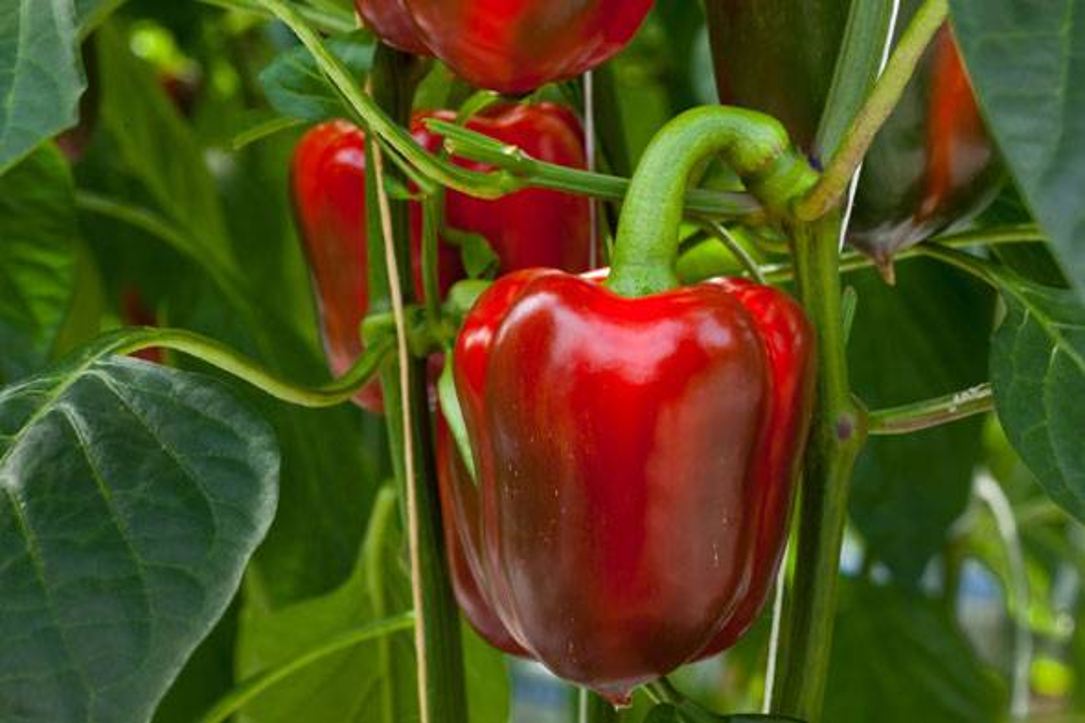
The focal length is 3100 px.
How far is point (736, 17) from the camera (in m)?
0.76
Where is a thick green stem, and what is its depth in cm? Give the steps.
Location: (821, 482)
Edges: (810, 722), (835, 214)
Size in the image = √((835 − 810)² + (722 − 214)²) = 509 px
True size ≈ 11.6 cm
Depth = focal length × true size / size in the image = 3100 × 11.6 / 509 = 70.6 cm
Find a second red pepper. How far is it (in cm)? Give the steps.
Location: (495, 221)
Edges: (308, 254), (583, 166)
Size in the image = √((583 − 308)² + (254 − 166)²) = 289 px
True size ≈ 7.8 cm
Depth = focal length × true size / size in the image = 3100 × 7.8 / 289 = 83.7 cm
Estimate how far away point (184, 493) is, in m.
0.70
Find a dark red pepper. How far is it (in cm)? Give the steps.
Location: (633, 435)
Edges: (567, 677), (727, 109)
Size in the image = √((727 − 567)² + (677 − 109)²) = 590 px
True size ≈ 13.3 cm
Depth = focal length × true size / size in the image = 3100 × 13.3 / 590 = 69.9 cm
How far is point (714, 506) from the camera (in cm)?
69.8
